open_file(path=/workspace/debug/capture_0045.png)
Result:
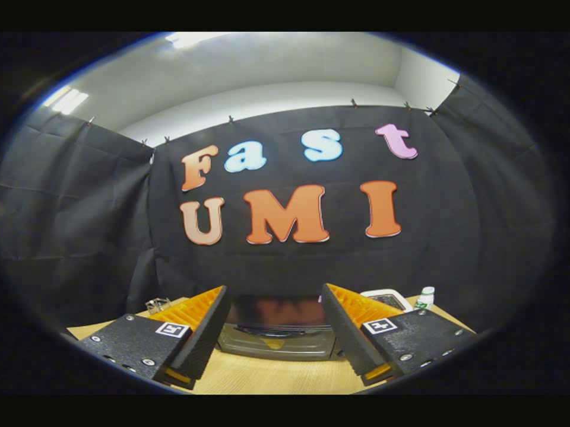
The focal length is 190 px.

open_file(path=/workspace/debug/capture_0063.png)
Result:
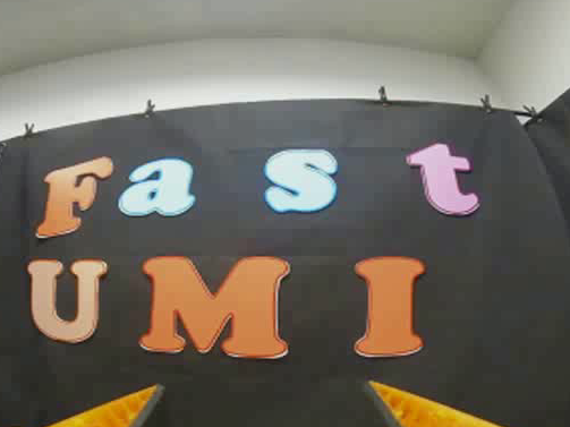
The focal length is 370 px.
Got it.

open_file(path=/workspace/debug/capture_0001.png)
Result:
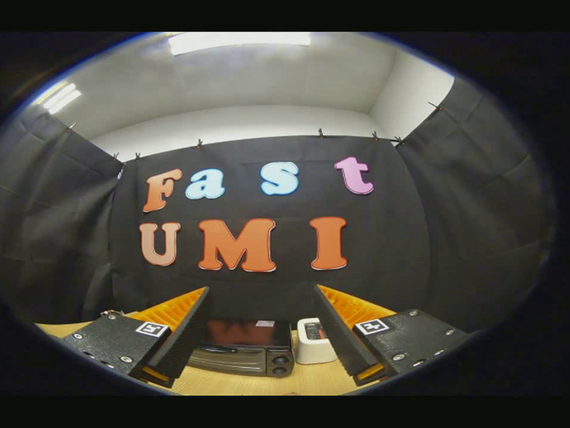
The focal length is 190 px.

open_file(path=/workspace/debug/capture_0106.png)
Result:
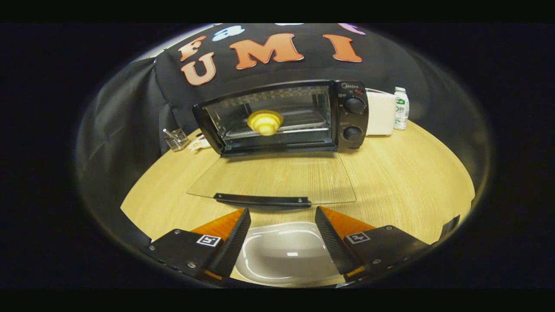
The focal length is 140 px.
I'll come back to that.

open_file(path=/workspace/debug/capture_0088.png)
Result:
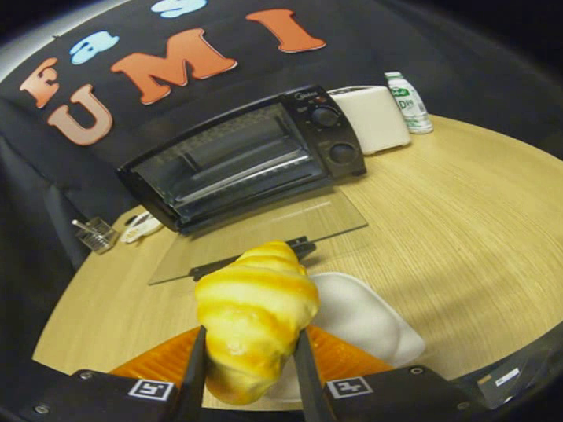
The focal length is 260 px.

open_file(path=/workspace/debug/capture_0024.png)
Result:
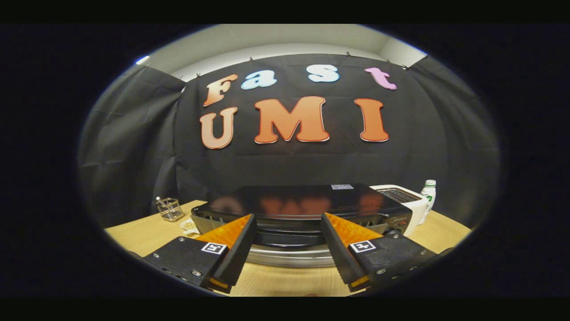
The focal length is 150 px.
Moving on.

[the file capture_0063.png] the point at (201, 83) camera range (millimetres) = 1834
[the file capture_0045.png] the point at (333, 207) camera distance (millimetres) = 881
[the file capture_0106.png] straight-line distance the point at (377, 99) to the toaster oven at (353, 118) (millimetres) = 124
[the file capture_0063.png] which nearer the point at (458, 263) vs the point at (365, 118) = point at (458, 263)
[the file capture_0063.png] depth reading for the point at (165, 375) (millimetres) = 842
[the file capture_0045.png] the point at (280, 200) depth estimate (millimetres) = 940
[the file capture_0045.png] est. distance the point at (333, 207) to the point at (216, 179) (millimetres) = 660
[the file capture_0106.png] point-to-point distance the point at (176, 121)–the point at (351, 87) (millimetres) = 1304
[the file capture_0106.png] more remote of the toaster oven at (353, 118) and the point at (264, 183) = point at (264, 183)
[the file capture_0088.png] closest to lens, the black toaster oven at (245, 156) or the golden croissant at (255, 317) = golden croissant
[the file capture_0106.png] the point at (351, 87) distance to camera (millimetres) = 173
